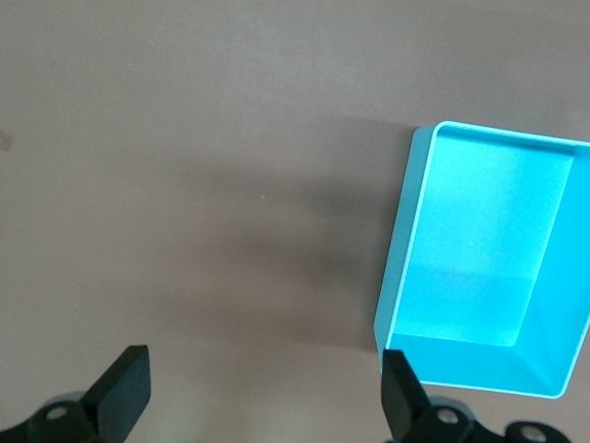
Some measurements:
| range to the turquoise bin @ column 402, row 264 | 48.1 cm |
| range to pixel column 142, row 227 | 55.0 cm |
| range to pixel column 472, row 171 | 53.0 cm |
